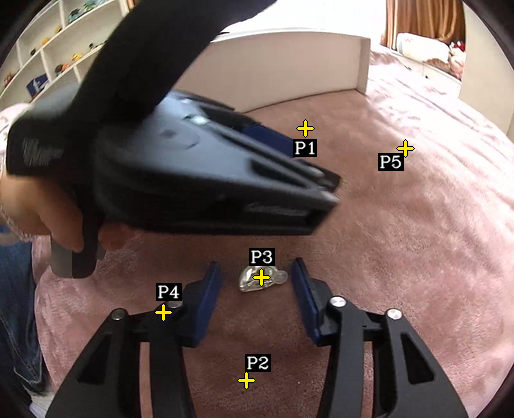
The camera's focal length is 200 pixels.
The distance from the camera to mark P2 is 8.3 centimetres.
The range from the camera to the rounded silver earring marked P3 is 11.3 centimetres.
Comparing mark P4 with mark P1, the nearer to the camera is mark P4.
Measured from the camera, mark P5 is 15.7 centimetres away.
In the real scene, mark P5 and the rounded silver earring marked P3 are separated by 19.3 centimetres, point to point.
